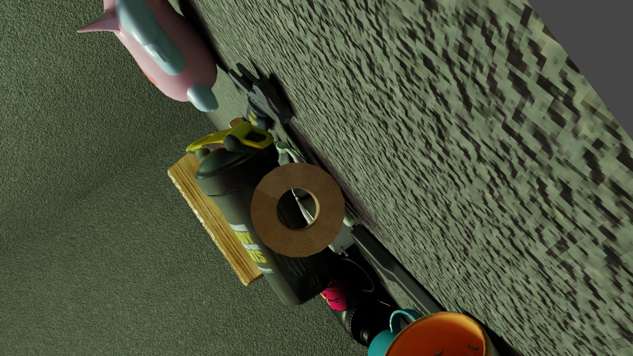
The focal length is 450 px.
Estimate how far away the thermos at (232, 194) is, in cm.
52.9
